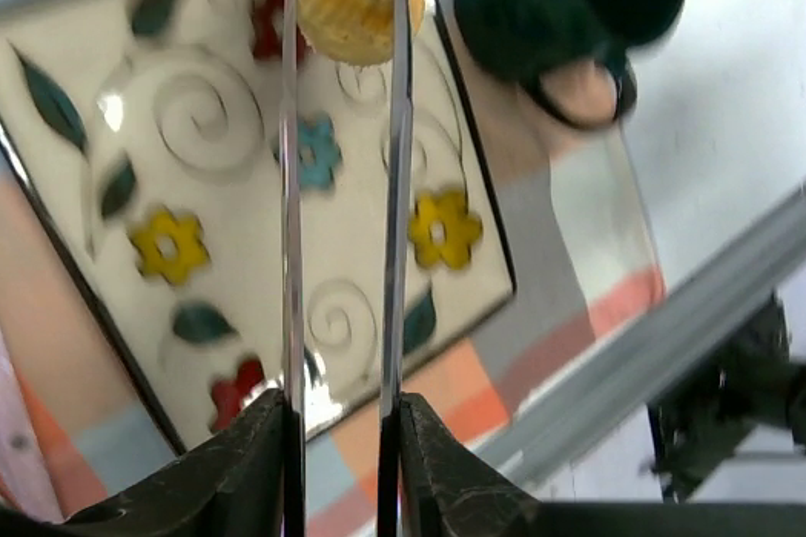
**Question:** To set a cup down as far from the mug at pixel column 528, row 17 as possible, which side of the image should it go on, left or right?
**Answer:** Left.

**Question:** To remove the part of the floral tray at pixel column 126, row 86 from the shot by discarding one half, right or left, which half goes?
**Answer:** Left.

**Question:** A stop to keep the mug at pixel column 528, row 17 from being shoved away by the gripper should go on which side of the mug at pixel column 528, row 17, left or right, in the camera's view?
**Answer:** Right.

